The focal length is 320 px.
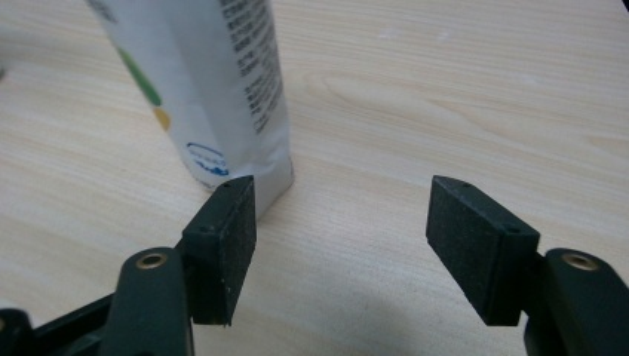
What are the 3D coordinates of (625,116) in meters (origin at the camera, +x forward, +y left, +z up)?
(0.190, -0.185, 0.036)

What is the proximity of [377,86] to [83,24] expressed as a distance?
0.249 m

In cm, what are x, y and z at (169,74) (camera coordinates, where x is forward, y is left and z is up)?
(8.7, 3.9, 2.8)

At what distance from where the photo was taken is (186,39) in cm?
7.8

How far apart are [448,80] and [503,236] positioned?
175 millimetres

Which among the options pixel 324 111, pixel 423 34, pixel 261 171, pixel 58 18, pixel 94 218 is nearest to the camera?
pixel 261 171

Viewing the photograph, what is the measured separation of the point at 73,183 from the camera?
16.3 cm

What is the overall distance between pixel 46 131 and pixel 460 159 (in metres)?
0.235

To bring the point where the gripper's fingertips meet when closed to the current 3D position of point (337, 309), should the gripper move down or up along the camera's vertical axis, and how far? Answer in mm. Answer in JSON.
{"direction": "down", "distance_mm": 44}

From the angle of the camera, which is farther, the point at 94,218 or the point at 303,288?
the point at 94,218

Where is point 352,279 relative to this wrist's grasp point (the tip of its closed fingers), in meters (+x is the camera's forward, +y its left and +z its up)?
(0.019, -0.007, -0.035)

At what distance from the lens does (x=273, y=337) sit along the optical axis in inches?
4.64

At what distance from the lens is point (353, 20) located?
0.265 metres

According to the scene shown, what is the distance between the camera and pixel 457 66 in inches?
8.77

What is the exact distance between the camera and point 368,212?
151mm

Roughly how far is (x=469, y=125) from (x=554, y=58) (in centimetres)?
10.6

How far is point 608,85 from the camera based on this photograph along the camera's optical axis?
20.9 centimetres

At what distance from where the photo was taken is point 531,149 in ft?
0.575

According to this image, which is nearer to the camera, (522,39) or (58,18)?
(522,39)

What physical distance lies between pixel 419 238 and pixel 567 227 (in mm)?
69

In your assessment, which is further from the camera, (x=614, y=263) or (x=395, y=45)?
(x=395, y=45)

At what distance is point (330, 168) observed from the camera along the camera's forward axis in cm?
16.8

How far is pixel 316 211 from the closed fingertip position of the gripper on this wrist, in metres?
0.041

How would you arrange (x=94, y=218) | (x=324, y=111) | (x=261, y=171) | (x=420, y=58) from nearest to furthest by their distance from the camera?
(x=261, y=171) < (x=94, y=218) < (x=324, y=111) < (x=420, y=58)

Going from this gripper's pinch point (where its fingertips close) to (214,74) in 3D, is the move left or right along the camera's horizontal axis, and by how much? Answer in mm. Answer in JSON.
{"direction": "left", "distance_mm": 36}

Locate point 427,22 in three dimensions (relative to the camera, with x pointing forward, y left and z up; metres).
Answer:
(0.261, -0.093, 0.126)

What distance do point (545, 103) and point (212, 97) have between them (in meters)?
0.204
